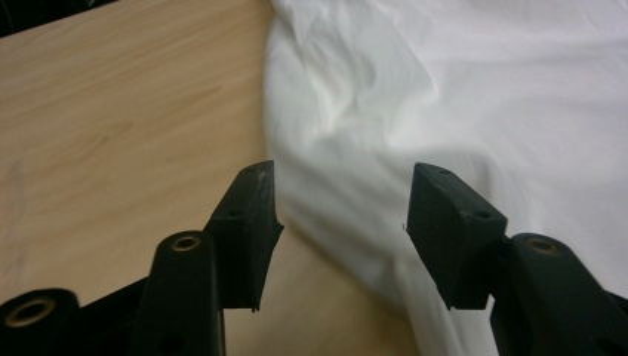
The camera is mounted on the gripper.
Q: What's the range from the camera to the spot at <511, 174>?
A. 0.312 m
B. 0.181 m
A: B.
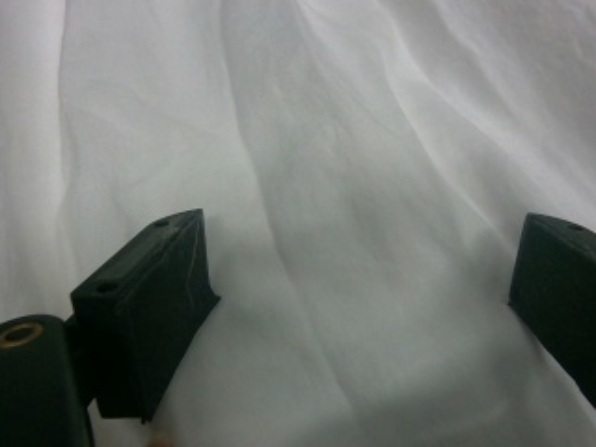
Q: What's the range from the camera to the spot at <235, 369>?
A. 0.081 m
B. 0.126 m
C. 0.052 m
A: B.
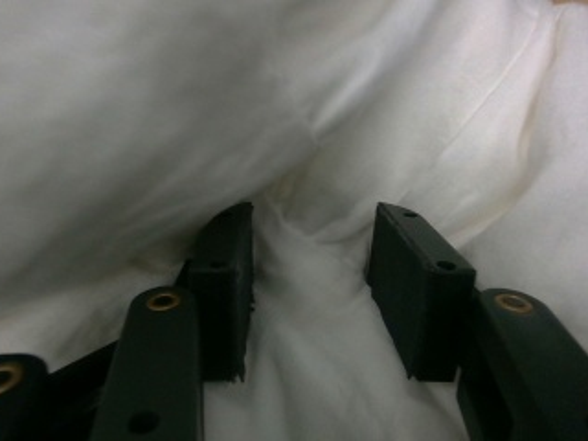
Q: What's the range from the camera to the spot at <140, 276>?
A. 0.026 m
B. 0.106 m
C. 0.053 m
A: B.
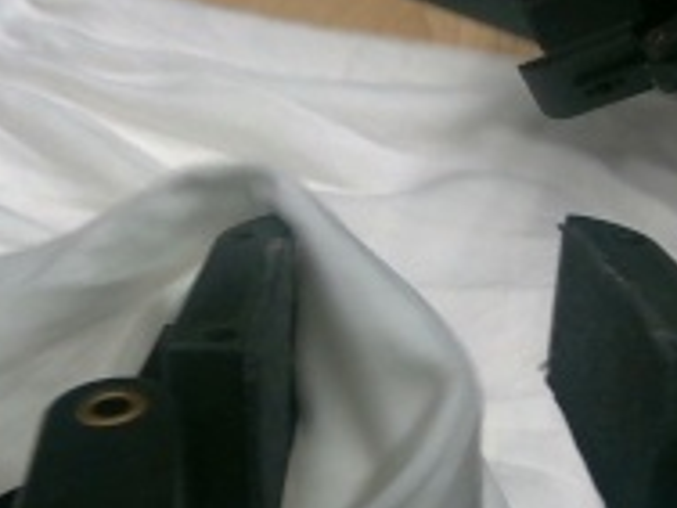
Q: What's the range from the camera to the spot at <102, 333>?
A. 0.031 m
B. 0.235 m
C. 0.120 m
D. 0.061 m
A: B.
